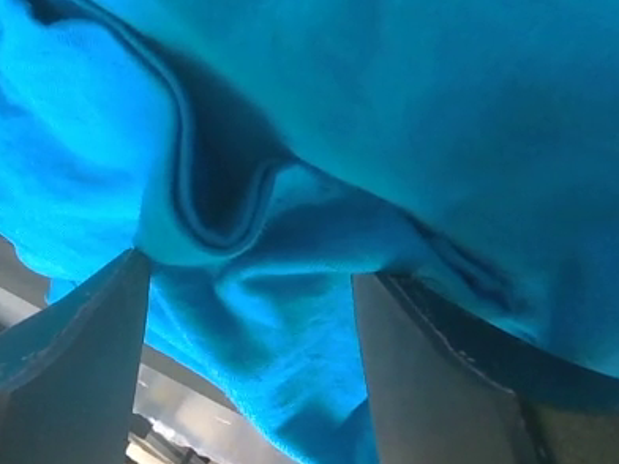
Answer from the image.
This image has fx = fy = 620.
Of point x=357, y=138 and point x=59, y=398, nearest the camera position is point x=59, y=398.
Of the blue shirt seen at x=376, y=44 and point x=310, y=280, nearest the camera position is the blue shirt seen at x=376, y=44.
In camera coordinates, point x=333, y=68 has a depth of 0.090 meters.
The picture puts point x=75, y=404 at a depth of 0.090 meters.
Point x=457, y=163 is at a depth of 0.097 meters.
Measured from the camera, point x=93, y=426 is 0.100 meters away.
